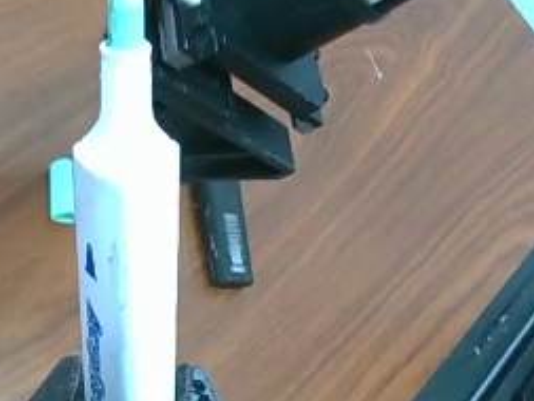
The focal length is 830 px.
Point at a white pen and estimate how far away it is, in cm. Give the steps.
Position in the image: (127, 260)
Edge pixels: (80, 314), (175, 310)
Size in the image = sqrt((175 - 80)^2 + (314 - 310)^2) = 95 px
Physical size ≈ 1.2 cm
Depth = focal length * physical size / size in the image = 830 * 1.2 / 95 = 10.5 cm
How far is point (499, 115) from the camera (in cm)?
63.9
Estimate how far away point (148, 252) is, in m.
0.098
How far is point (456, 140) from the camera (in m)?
0.597
